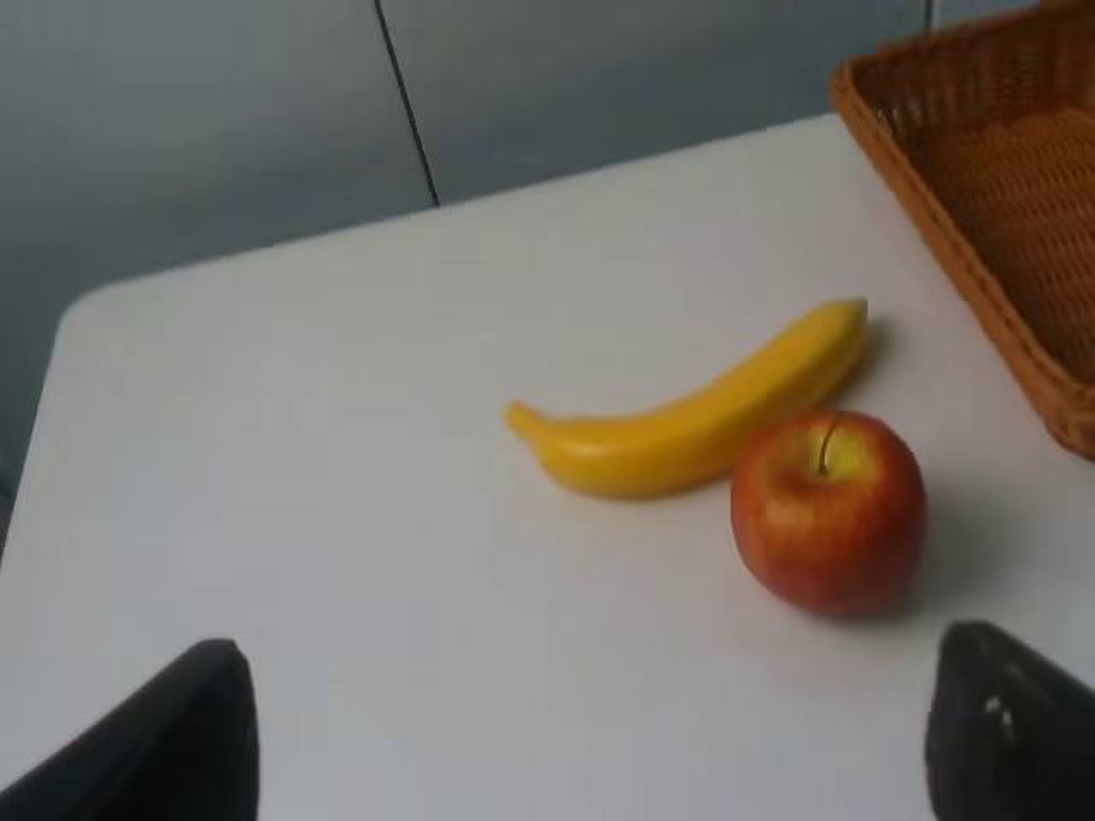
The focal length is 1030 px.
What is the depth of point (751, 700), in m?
0.43
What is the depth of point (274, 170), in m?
0.72
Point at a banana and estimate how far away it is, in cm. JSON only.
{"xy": [693, 426], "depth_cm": 49.0}
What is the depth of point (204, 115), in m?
0.69
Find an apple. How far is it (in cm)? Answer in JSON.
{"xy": [830, 510], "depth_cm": 40.1}
